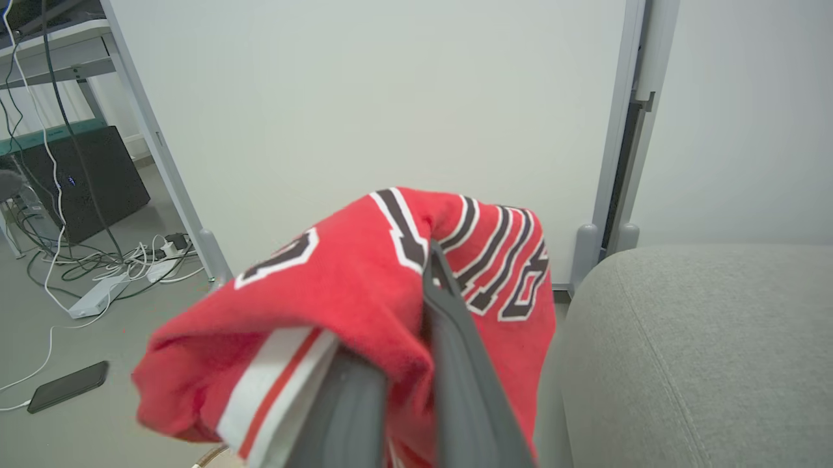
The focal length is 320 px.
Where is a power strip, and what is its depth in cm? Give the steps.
Position in the image: (91, 304)
Edges: (77, 318), (125, 273)
Size in the image = sqrt((125 - 77)^2 + (318 - 273)^2) = 66 px
Actual size: about 21.4 cm
Depth = focal length * actual size / size in the image = 320 * 21.4 / 66 = 103.8 cm
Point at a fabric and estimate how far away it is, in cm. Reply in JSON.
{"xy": [692, 361], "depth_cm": 25.2}
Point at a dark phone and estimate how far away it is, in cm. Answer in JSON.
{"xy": [82, 381], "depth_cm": 72.0}
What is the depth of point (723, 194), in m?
0.578
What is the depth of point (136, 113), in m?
0.693
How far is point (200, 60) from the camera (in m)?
0.619
